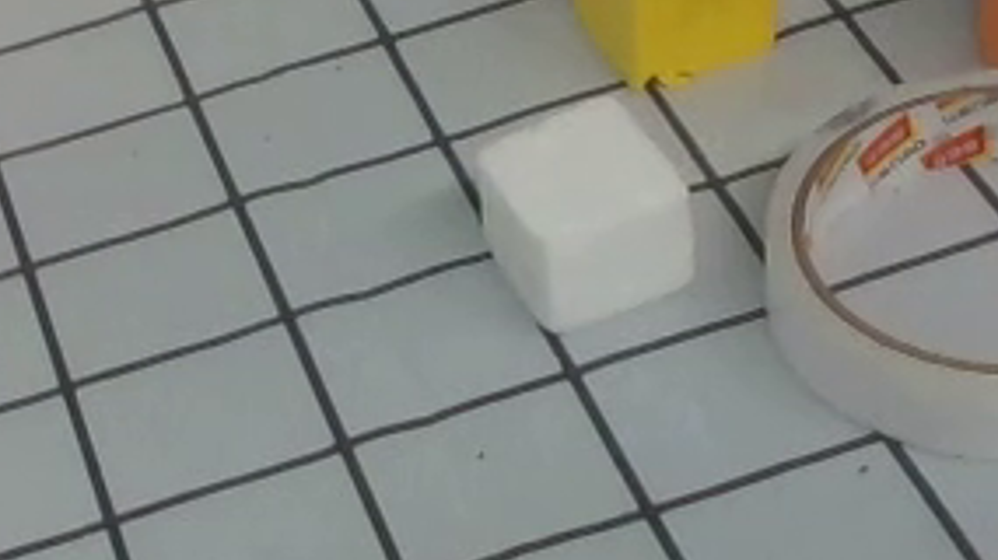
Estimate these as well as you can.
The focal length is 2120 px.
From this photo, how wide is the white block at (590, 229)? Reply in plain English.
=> Probably around 4.1 centimetres.
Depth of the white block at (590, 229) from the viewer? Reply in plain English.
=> Its depth is about 41.1 centimetres.
